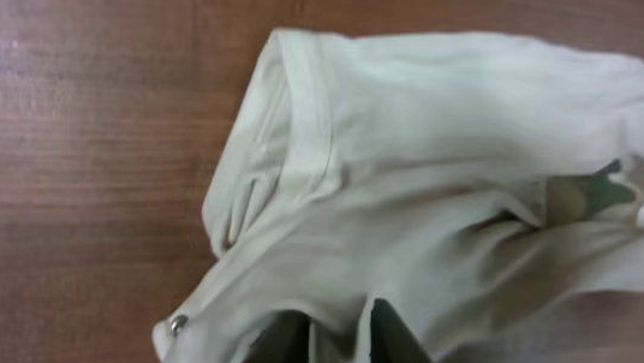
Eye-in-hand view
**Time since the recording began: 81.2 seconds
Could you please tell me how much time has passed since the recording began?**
81.2 seconds

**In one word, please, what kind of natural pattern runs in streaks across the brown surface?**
Woodgrain

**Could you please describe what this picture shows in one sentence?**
A crumpled, pale piece of fabric with a small round metal fastener lies on a brown wooden surface, with dark gripper tips visible at the bottom edge.

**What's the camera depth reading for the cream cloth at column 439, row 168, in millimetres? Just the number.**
174

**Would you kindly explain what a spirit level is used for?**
A spirit level is used to check whether a surface is perfectly horizontal or vertical.

